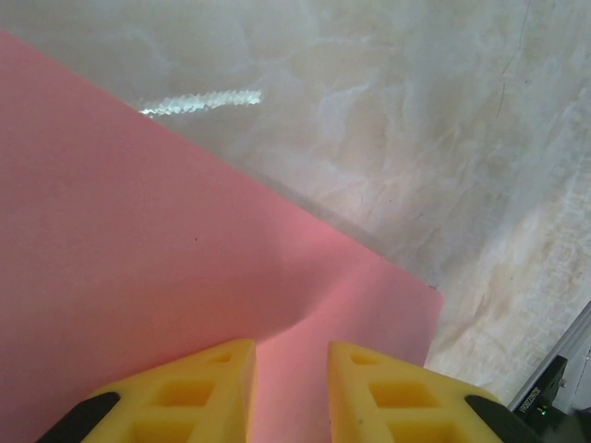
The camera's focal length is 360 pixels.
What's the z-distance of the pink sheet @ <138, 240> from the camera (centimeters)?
7.5 centimeters
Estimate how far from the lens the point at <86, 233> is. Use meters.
0.068 meters
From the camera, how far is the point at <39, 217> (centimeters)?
6.3 centimeters
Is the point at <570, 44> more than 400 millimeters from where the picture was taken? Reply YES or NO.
NO
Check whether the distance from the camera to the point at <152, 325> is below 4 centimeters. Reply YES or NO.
NO
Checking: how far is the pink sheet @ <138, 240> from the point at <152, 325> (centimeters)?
2.0 centimeters
